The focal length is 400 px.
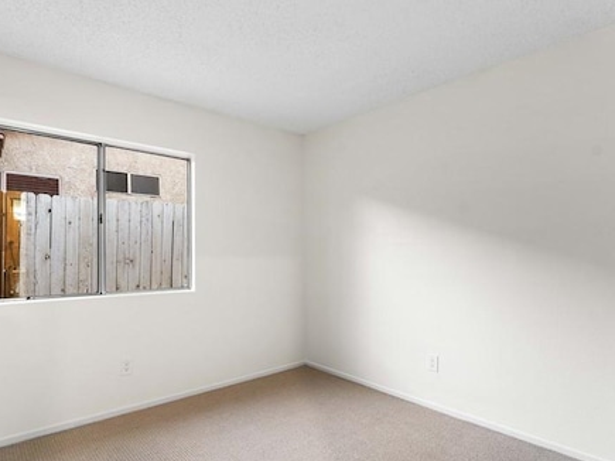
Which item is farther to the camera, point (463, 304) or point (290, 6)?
point (463, 304)

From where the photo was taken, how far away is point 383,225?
11.5ft

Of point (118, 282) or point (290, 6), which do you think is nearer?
point (290, 6)

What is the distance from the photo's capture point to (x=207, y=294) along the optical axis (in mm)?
3408

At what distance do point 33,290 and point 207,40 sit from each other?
6.57 feet

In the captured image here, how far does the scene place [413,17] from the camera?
227cm

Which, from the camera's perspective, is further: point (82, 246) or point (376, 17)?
point (82, 246)

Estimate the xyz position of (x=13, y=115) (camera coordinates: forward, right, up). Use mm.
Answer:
(2441, -1869, 731)

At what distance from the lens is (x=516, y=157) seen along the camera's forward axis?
2.77m

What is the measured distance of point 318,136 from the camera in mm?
4145

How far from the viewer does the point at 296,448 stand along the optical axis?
7.97ft

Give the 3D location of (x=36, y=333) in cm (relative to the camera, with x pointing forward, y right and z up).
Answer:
(246, -177, -67)

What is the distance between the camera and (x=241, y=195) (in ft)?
12.2

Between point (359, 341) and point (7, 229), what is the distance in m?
2.89

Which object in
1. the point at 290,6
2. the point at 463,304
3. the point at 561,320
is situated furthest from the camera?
the point at 463,304

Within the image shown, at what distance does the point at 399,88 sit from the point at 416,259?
52.5 inches

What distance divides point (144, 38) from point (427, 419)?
3.12m

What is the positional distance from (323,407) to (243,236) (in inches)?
63.9

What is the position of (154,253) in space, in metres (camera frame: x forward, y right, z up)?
(3.25, -1.27, -0.20)

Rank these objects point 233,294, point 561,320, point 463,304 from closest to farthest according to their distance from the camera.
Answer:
point 561,320 → point 463,304 → point 233,294

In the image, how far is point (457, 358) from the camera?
9.80 feet

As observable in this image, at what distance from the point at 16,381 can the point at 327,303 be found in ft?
8.54

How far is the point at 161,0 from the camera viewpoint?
2005 millimetres
